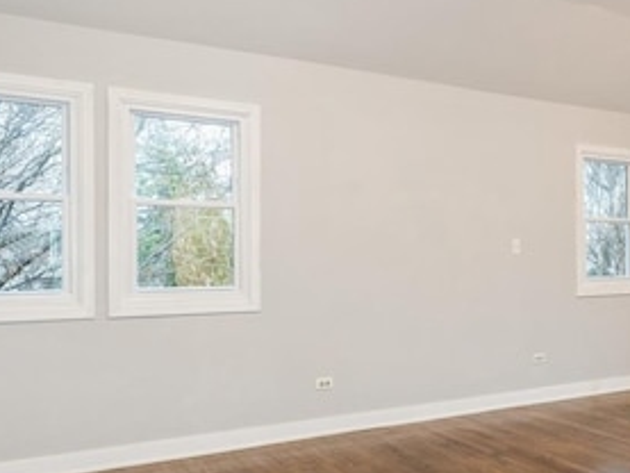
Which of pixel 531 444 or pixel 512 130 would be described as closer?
pixel 531 444

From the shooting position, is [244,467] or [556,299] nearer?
[244,467]

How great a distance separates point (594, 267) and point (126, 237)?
155 inches

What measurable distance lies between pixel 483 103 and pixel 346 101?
3.95ft

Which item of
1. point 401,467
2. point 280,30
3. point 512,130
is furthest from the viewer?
point 512,130

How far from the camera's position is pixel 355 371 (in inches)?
198

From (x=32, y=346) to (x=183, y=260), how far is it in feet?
3.18

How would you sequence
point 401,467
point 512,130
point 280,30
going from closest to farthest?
point 401,467 → point 280,30 → point 512,130

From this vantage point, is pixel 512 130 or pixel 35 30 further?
pixel 512 130

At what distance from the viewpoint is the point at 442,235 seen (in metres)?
5.34

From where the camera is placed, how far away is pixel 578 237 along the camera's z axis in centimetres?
581

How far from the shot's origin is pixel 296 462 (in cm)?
428

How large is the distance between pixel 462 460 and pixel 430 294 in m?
1.51

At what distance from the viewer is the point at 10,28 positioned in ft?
14.4

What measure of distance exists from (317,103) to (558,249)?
242 centimetres

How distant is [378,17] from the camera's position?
189 inches

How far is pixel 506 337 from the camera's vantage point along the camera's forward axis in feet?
18.0

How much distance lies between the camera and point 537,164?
5702mm

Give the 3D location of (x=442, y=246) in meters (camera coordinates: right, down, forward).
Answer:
(1.01, 0.08, 5.34)

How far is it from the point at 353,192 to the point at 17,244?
207 centimetres

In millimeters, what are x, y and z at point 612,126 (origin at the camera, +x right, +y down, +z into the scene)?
(2760, -1040, 5999)

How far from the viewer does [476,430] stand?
4.77 m

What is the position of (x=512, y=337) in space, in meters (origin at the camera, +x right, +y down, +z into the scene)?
(1.66, 0.85, 5.52)
